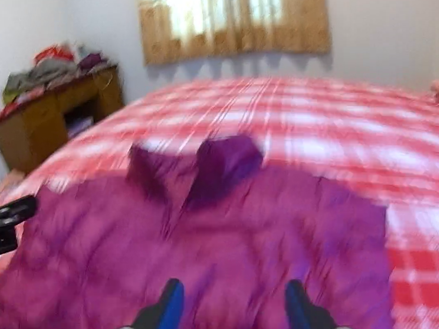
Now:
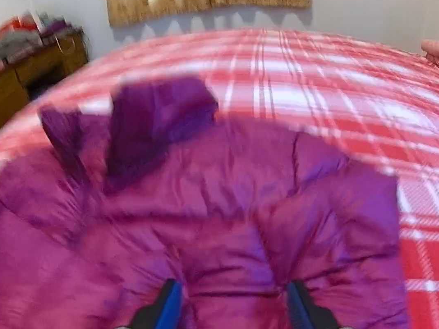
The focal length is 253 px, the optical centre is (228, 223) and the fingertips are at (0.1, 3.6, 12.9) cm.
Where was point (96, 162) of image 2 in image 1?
[176, 194]
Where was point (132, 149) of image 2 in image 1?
[208, 187]
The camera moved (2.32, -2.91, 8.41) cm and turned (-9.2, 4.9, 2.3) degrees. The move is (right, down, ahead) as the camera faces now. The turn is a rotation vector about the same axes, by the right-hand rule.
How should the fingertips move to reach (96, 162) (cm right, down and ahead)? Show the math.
In image 1: (176, 194)
Lens distortion: too large to triangulate
Depth ≈ 19.7 cm
Right of the camera ≈ -11.7 cm
Down from the camera ≈ -5.4 cm
From the fingertips = (right, down, depth) − fingertips = (-11.7, -5.4, 19.7) − (0.1, 3.6, 12.9) = (-11.8, -9.0, 6.8) cm
Between the fingers? no
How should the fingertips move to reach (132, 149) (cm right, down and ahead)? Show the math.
In image 1: (208, 187)
Lens distortion: too large to triangulate
Depth ≈ 16.8 cm
Right of the camera ≈ -6.9 cm
Down from the camera ≈ -5.3 cm
From the fingertips = (right, down, depth) − fingertips = (-6.9, -5.3, 16.8) − (0.1, 3.6, 12.9) = (-7.0, -8.9, 3.9) cm
Between the fingers? no
